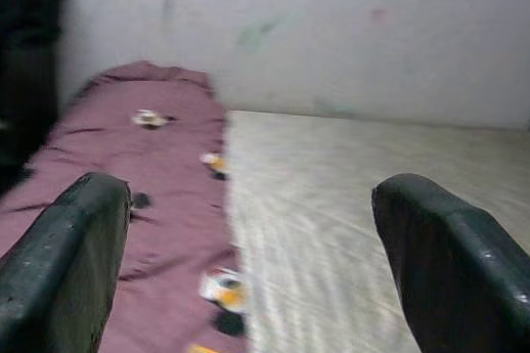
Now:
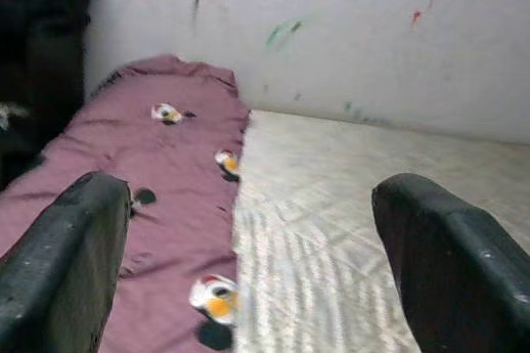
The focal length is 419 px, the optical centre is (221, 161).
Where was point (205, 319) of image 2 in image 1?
[218, 309]
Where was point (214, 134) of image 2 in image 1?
[197, 136]
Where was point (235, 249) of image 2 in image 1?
[234, 243]
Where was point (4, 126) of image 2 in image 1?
out of view
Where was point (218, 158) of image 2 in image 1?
[204, 158]
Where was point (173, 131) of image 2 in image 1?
[157, 135]
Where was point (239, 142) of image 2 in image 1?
[222, 142]
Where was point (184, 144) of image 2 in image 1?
[170, 147]
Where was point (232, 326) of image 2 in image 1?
[243, 314]
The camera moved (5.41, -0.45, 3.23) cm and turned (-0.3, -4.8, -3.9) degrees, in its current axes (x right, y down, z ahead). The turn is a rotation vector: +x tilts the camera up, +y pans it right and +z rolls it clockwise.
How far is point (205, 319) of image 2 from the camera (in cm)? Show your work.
In image 1: (218, 309)
Lens distortion: small
With the camera's turn undone = (218, 309) rotated by (0.3, 4.8, 3.9) degrees = (243, 307)
Parallax in x = 243 - 205 = 38 px
Pixels from centre = 243 - 221 = 22 px
Depth = (focal length * move right - pixels from centre * move ahead) / parallax = (419 * 5.41 - 22 * 3.23) / 38 = (2266.79 - 71.06) / 38 = 2195.73 / 38 = 57.8 cm
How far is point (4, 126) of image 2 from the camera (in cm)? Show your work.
In image 1: out of view, so can't triangulate
Estimated depth: about 119.0 cm
